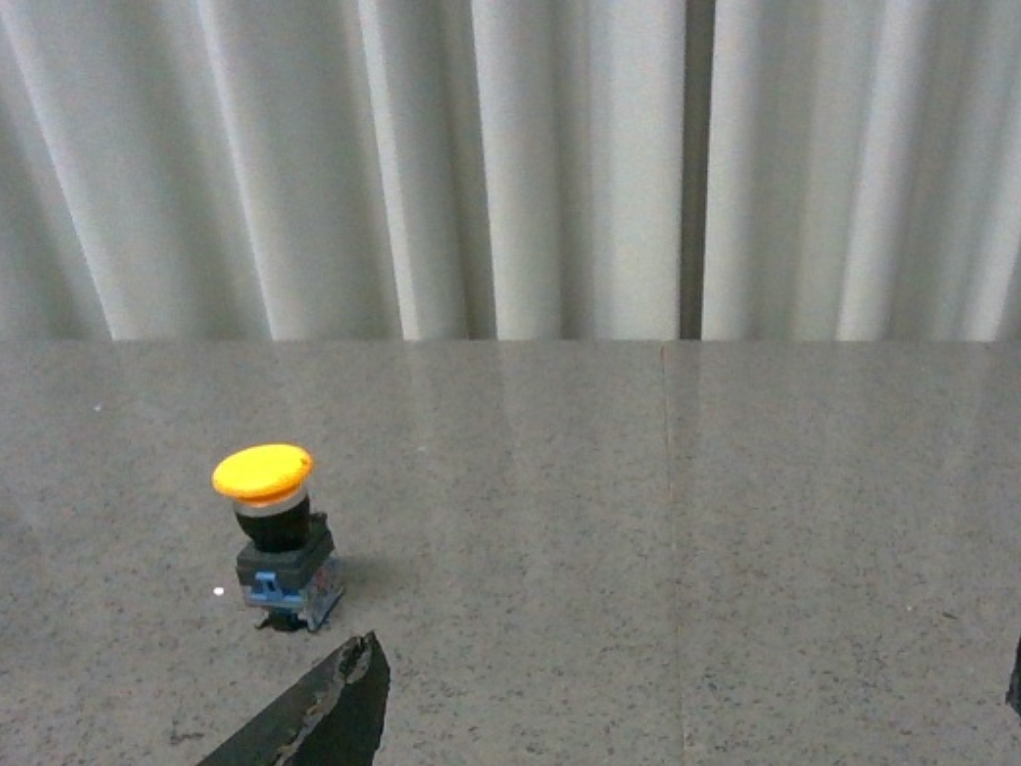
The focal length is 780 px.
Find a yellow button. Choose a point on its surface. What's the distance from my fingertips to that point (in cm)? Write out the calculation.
Where the fingertips would meet: pixel (675, 654), depth ≈ 10.0 cm
Yellow button: pixel (267, 471), depth ≈ 31.8 cm
Ahead = object depth - fingertip depth = 31.8 - 10.0 = 21.8 cm
Right of the fingertips ≈ -15.0 cm
Down from the fingertips ≈ -2.6 cm
Total distance = √(ahead² + right² + down²) = √(21.8² + (-15.0)² + (-2.6)²) = 26.6 cm
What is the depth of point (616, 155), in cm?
61.0
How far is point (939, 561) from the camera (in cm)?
38.7
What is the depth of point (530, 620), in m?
0.351
